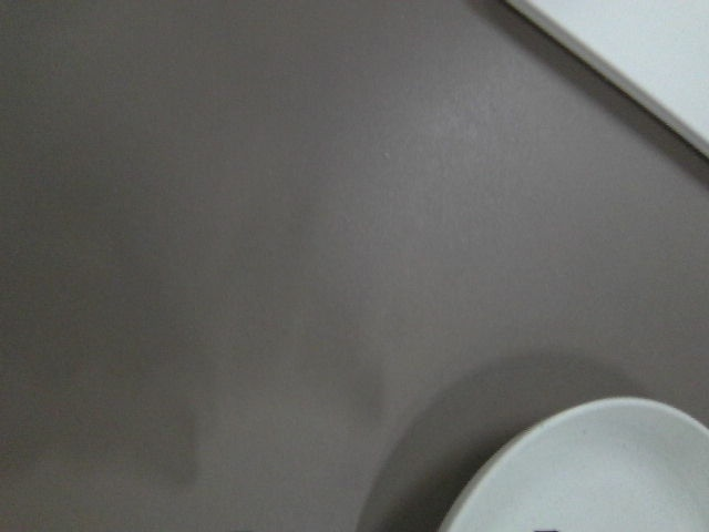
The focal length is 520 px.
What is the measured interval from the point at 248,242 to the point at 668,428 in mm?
196

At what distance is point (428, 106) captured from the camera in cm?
21.9

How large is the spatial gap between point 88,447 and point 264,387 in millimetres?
57

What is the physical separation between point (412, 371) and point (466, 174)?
87 millimetres

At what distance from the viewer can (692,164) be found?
0.273 m

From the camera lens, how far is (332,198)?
0.654ft

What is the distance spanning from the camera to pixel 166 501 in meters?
0.166

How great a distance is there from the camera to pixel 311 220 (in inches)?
7.70

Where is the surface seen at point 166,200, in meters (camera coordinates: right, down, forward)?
(-0.065, -0.024, 0.177)

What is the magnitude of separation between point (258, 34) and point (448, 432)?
0.560ft

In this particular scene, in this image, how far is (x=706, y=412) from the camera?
257mm

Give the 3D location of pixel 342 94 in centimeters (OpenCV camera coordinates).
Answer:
(-0.5, -6.9, 20.5)

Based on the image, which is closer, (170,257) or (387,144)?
(170,257)

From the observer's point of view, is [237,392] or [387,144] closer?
[237,392]

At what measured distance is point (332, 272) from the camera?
19.6cm

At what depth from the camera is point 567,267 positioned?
0.236 meters

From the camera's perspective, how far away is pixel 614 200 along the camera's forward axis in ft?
0.821

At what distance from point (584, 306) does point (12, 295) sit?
0.225m

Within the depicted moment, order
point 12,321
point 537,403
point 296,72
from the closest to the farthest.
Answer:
1. point 12,321
2. point 296,72
3. point 537,403

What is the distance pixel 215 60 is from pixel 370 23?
0.221 feet

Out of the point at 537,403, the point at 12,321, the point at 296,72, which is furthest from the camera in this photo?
the point at 537,403

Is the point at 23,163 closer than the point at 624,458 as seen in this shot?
Yes

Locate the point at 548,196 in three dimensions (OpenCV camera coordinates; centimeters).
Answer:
(8.9, -3.3, 23.6)
